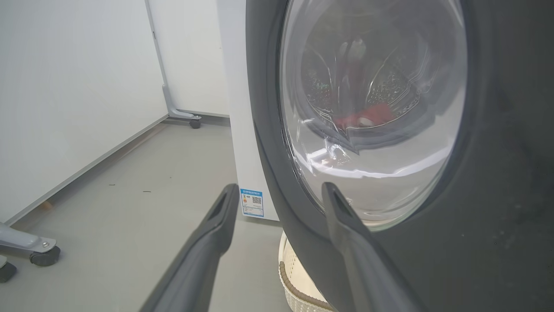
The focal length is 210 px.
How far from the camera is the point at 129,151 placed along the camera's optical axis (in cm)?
99.1

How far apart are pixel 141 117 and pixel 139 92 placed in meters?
0.113

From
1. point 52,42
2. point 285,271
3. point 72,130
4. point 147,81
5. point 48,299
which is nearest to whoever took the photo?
point 285,271

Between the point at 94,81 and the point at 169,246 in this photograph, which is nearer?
the point at 169,246

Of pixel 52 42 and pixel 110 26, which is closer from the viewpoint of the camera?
pixel 52 42

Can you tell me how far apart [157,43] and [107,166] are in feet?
2.074

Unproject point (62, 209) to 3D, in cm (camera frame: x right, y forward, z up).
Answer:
(-72.7, 67.7, -13.6)

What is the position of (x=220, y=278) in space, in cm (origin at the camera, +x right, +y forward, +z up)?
(-13.9, 51.2, -26.9)

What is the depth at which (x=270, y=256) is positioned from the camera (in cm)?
56.5

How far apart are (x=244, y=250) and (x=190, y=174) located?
1.416ft

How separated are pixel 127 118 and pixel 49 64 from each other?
342mm

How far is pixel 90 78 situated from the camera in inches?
28.48

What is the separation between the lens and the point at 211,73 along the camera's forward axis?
103.9 centimetres

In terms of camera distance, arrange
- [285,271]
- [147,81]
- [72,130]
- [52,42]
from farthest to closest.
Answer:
[147,81] > [72,130] > [52,42] > [285,271]

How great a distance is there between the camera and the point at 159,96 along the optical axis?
110.9cm

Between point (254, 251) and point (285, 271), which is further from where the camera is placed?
point (254, 251)

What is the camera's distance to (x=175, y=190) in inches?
30.47

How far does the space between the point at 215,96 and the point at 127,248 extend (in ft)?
2.648

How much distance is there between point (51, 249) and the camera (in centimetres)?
50.8

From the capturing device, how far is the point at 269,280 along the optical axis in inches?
20.19

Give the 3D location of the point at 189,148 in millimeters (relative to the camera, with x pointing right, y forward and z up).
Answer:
(-429, 1016, 94)

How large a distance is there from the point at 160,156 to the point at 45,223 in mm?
449

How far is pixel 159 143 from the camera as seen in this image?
1.060m
